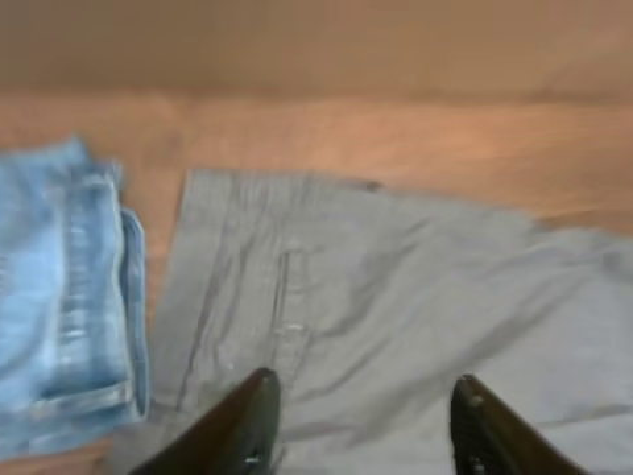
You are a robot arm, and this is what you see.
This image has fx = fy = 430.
sideways alignment to the denim shorts at <45, 358>: Left 196 mm.
fingertips to the grey cloth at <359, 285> along approach axis: 275 mm.
L/R offset from the gripper to the grey cloth: Left 9 mm.
